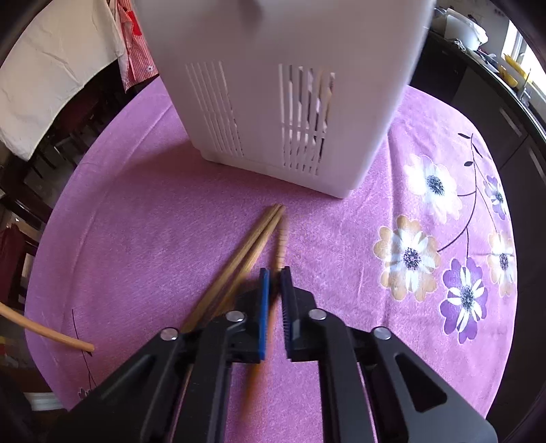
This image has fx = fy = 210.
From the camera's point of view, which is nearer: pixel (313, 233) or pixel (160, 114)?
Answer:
pixel (313, 233)
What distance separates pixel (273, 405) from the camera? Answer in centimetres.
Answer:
9.6
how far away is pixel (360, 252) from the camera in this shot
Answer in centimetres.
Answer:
13.4
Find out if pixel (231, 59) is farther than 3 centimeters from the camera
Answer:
yes
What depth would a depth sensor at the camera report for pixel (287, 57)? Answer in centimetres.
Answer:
6.5
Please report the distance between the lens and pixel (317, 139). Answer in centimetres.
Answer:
10.5
